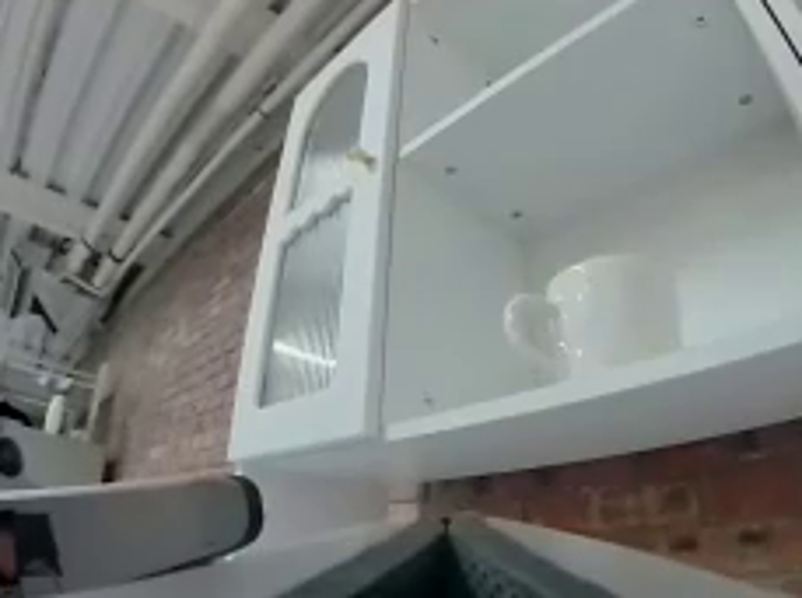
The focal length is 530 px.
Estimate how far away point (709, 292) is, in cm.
53.4
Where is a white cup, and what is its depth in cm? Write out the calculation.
Pixel: (611, 309)
Edges: (506, 335), (672, 294)
Apparent size = sqrt((672 - 506)^2 + (335 - 294)^2) = 171 px
Real size ≈ 12.5 cm
Distance from the camera = focal length * real size / apparent size = 530 * 12.5 / 171 = 38.7 cm
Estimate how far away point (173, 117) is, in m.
1.800
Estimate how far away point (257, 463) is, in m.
0.607
